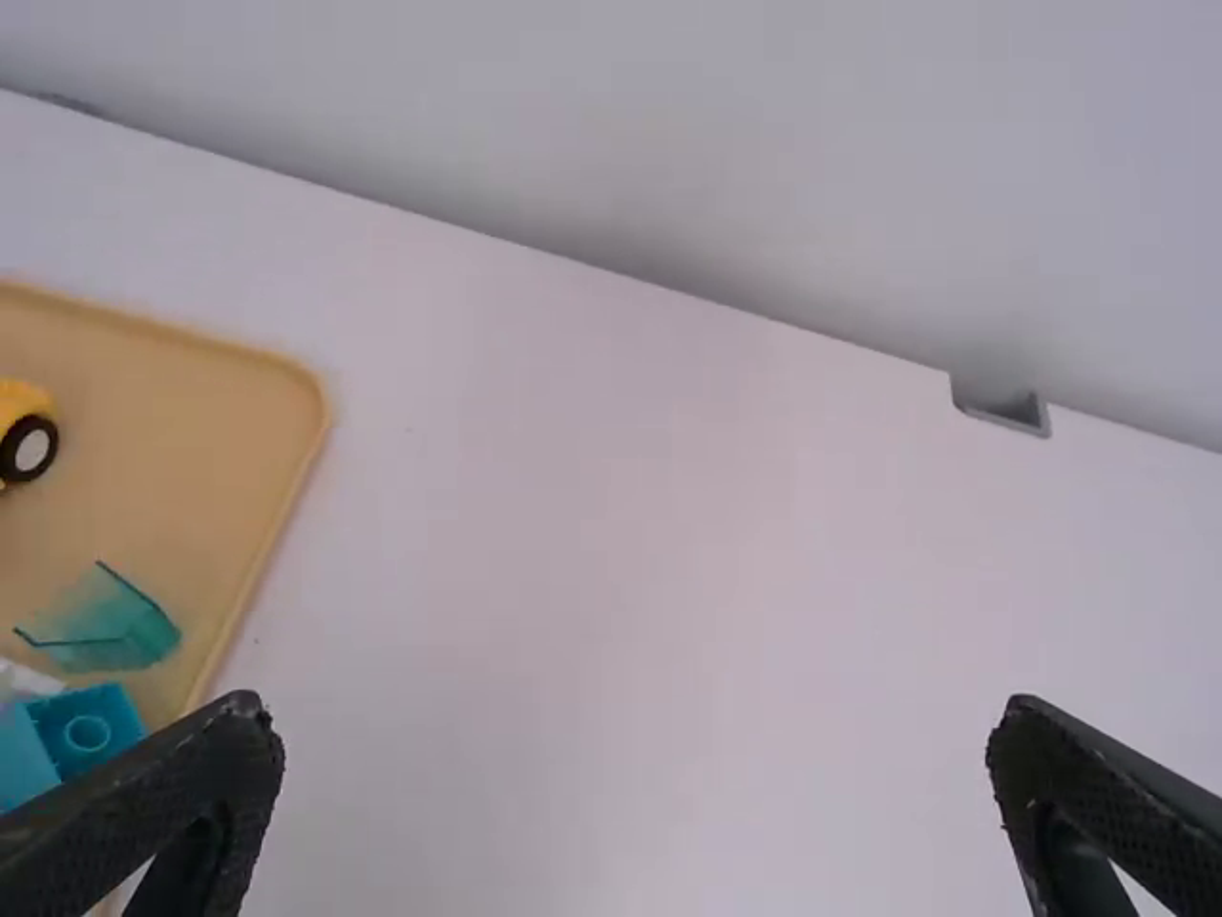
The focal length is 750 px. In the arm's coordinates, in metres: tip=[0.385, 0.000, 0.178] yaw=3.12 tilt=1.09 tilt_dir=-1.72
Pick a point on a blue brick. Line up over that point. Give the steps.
Blue brick: pixel (83, 730)
Spot straight below the gripper: (494, 898)
Offset right in the image ≈ -0.141 m
Offset up in the image ≈ 0.044 m
Image right, in the arm's axes = (cos(yaw), sin(yaw)) = (cos(3.12), sin(3.12)) = (-1.000, 0.022)
Image up, in the arm's axes = (-sin(yaw), cos(yaw)) = (-0.022, -1.000)
Move = offset right × image right + offset up × image up = -0.141 × (-1.000, 0.022) + 0.044 × (-0.022, -1.000) = (0.140, -0.047) m
Target = tip + move = (0.385, 0.000) + (0.140, -0.047) = (0.525, -0.047) m
Distance to move = √(0.140² + (-0.047)²) = 0.148 m
Lined up to begin with (within 0.02 m)? 0.148 ≥ 0.02, so no
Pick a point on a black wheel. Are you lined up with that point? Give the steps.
Black wheel: pixel (21, 432)
Spot straight below the gripper: (494, 898)
Offset right in the image ≈ -0.200 m
Offset up in the image ≈ 0.151 m
Image right, in the arm's axes = (cos(yaw), sin(yaw)) = (cos(3.12), sin(3.12)) = (-1.000, 0.022)
Image up, in the arm's axes = (-sin(yaw), cos(yaw)) = (-0.022, -1.000)
Move = offset right × image right + offset up × image up = -0.200 × (-1.000, 0.022) + 0.151 × (-0.022, -1.000) = (0.197, -0.155) m
Target = tip + move = (0.385, 0.000) + (0.197, -0.155) = (0.582, -0.155) m
Distance to move = √(0.197² + (-0.155)²) = 0.251 m
Lined up (within 0.02 m)? 0.251 ≥ 0.02, so no
